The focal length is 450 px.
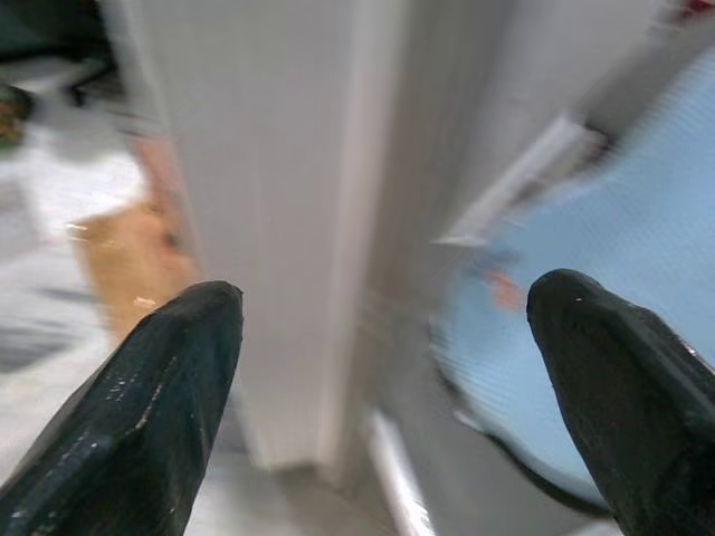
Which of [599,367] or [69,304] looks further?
[69,304]

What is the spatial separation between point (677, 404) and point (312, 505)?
0.90 metres

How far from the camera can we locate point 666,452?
6.3cm

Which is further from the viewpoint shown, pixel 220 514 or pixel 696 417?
pixel 220 514

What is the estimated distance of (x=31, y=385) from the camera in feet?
2.78

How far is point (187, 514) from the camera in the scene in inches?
2.96

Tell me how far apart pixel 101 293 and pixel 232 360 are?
1008mm

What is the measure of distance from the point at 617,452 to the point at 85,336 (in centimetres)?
101.9

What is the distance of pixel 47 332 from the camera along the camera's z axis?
0.90 meters

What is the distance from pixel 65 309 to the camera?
36.75 inches

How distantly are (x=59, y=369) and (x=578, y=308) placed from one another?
3.310ft

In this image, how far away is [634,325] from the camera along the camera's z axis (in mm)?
72

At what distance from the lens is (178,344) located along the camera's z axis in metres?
0.07

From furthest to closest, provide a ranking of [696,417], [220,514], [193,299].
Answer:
[220,514] → [193,299] → [696,417]

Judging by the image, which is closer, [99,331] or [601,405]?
[601,405]

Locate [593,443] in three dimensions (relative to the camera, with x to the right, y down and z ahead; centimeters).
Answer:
(4.2, 3.2, 8.0)

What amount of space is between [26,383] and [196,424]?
0.99 m

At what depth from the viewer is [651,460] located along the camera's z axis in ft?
0.21

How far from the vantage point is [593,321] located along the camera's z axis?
0.255 ft

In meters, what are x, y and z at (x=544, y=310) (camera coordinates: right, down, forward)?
(0.040, 0.010, 0.096)

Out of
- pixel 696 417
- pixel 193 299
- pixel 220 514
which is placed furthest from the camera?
pixel 220 514

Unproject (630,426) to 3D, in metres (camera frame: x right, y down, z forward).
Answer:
(0.043, 0.025, 0.070)
